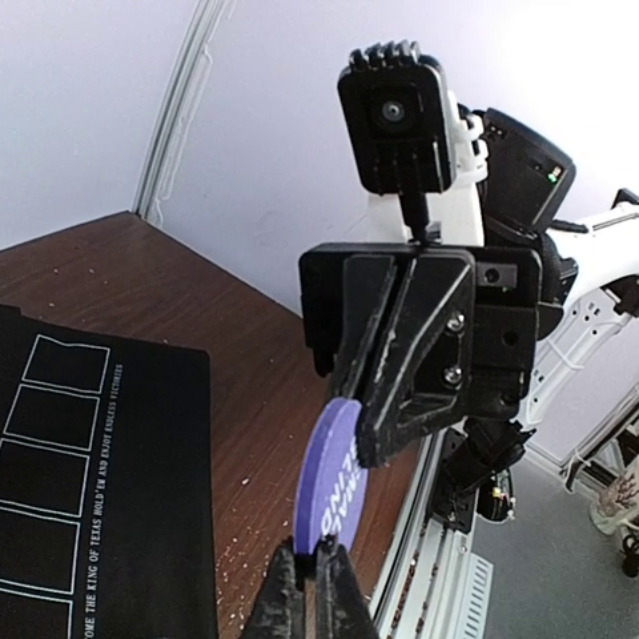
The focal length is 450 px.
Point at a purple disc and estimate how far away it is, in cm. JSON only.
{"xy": [330, 489], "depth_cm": 9.4}
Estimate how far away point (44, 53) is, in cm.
46.3
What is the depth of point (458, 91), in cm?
59.6
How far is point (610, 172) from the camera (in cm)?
54.1
